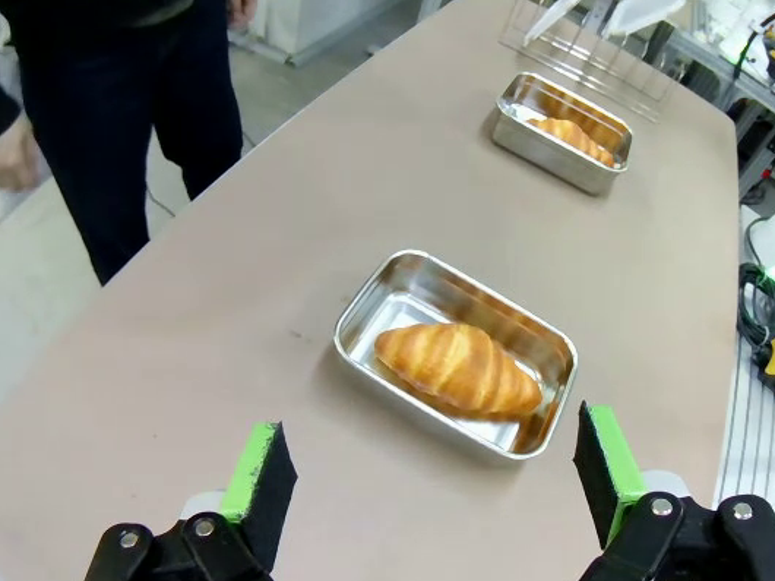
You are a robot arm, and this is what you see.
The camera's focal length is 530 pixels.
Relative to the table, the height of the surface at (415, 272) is 0.038 m.
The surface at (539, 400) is 0.022 m above the table.
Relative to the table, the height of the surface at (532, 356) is 0.026 m.
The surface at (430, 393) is 0.027 m above the table.
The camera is 0.407 m above the table.
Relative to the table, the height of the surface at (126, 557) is 0.291 m.
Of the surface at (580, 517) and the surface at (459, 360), the surface at (459, 360) is higher.
